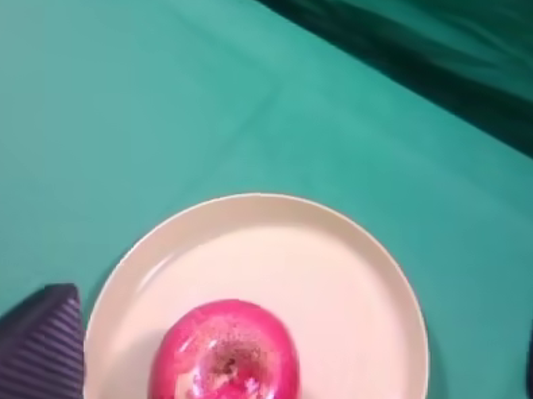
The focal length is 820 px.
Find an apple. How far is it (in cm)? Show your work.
Position in the image: (226, 382)
Endpoints: (149, 386), (300, 386)
Span in the image = 300 - 149 = 151 px
Real span ≈ 5.6 cm
Depth = focal length × real span / span in the image = 820 × 5.6 / 151 = 30.4 cm
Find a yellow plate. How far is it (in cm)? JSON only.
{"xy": [344, 279], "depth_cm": 38.1}
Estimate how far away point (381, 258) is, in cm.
37.6
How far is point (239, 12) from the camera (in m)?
0.464
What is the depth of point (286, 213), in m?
0.390
